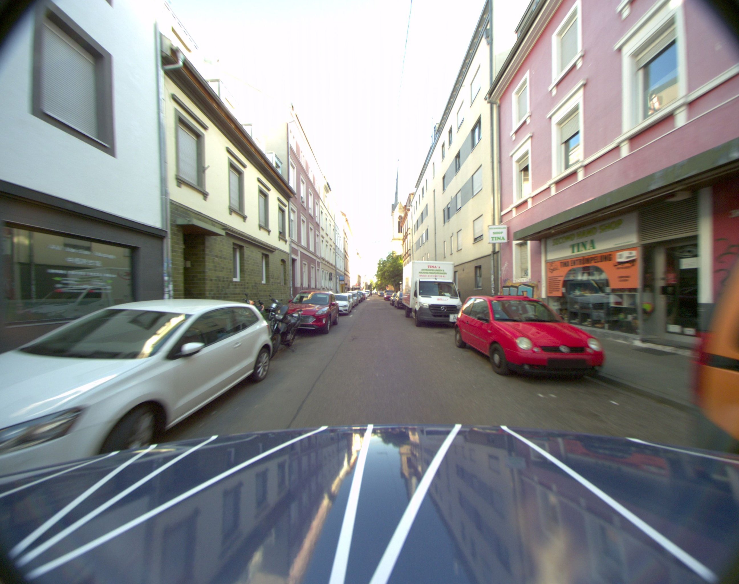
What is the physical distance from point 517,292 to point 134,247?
12952mm

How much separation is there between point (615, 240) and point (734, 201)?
2.22 metres

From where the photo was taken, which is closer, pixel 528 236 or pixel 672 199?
pixel 672 199

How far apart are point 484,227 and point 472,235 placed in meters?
1.88

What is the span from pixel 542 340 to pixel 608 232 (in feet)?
15.2

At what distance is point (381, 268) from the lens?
66.6m

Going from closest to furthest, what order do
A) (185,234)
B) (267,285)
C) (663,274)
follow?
(663,274), (185,234), (267,285)

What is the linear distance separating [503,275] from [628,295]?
590 cm

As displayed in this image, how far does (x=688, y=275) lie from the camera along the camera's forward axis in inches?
212

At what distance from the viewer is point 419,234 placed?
3534 centimetres

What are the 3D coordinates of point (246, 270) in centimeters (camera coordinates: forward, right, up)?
(1165, -557, 109)

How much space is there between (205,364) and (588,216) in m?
8.33

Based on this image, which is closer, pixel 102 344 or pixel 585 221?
pixel 102 344

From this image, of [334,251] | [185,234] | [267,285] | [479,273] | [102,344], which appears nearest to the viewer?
[102,344]

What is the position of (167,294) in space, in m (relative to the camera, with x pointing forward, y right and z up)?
(7.07, -5.54, 0.00)

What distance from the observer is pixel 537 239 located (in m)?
8.40

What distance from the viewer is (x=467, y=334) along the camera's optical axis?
621cm

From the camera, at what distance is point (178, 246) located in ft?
25.0

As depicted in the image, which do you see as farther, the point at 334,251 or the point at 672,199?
the point at 334,251

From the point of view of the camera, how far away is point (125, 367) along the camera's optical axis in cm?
255

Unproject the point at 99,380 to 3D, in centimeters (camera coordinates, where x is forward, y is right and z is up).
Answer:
(232, -242, -77)

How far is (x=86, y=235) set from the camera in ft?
16.9

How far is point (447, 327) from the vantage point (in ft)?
41.0
